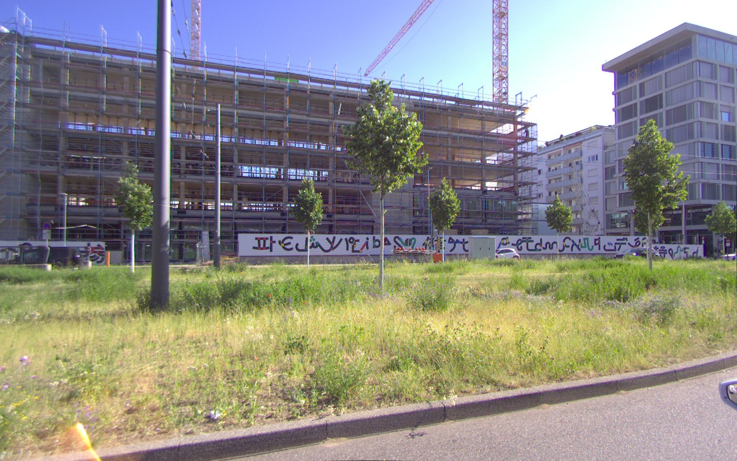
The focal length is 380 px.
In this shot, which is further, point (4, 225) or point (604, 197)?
point (604, 197)

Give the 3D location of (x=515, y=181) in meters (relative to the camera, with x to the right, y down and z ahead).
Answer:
(20.43, -7.09, 53.43)

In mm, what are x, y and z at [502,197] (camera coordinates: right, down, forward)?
(18406, -4810, 53085)

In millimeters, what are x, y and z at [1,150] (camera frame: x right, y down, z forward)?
(-32684, -7022, 33400)

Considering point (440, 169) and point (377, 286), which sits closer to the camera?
point (377, 286)

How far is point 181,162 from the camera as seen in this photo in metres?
40.6

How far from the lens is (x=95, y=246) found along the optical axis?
34.4m

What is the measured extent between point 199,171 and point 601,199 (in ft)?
252

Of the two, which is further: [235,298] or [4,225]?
[4,225]

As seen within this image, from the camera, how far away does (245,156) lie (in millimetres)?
46958

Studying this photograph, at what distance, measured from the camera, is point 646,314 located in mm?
6433

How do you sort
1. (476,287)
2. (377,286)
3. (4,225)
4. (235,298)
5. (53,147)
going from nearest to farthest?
(235,298)
(377,286)
(476,287)
(4,225)
(53,147)

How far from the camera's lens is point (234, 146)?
42288 mm

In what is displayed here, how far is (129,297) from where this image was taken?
833 cm

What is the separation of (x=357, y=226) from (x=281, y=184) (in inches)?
398

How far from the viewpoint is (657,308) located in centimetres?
661

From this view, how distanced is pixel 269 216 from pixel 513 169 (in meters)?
34.6

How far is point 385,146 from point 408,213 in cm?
3971

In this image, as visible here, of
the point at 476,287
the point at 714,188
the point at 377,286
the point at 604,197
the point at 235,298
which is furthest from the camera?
the point at 604,197

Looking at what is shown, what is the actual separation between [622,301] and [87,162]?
4633 cm

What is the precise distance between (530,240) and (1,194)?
178 ft

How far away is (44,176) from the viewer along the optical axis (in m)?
39.4

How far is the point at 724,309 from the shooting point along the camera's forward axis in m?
7.26
